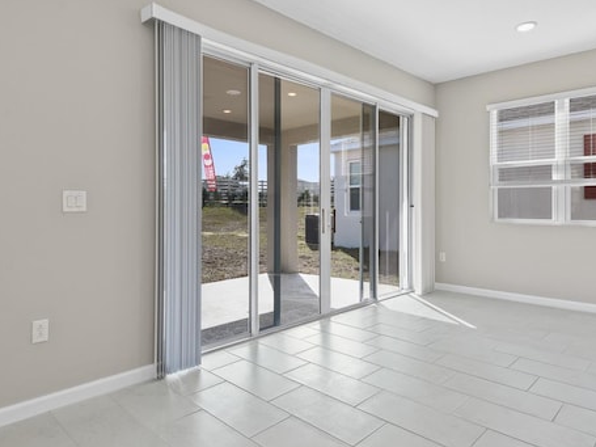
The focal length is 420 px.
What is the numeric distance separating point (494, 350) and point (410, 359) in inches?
29.2

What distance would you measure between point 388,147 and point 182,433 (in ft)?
13.0

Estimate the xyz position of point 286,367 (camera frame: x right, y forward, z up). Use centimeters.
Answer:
(-8, 289, -99)

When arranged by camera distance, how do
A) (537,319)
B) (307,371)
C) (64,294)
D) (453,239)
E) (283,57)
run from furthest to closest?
1. (453,239)
2. (537,319)
3. (283,57)
4. (307,371)
5. (64,294)

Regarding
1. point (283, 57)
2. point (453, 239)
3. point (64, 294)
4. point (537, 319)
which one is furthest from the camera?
point (453, 239)

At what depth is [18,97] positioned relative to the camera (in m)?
2.14

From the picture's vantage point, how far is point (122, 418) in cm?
220

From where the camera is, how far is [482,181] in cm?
522

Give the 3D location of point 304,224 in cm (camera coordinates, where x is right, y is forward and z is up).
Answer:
(6, 399, -1)

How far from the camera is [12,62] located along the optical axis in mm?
2112

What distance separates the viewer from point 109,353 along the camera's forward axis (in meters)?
2.54

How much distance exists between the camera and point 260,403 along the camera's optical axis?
2390 millimetres

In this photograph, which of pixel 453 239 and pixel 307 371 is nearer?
pixel 307 371

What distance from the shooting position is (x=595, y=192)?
4.45m

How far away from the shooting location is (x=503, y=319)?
4196mm

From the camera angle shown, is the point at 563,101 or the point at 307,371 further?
the point at 563,101

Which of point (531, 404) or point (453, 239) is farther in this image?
point (453, 239)

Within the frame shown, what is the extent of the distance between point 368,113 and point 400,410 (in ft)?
11.0

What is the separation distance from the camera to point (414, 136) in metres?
5.35

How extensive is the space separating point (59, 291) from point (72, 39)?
4.70ft

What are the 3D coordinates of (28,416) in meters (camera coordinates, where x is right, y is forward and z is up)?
(-1.43, 2.20, -1.02)

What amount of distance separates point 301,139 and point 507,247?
2.90 metres

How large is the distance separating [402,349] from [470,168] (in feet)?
9.73
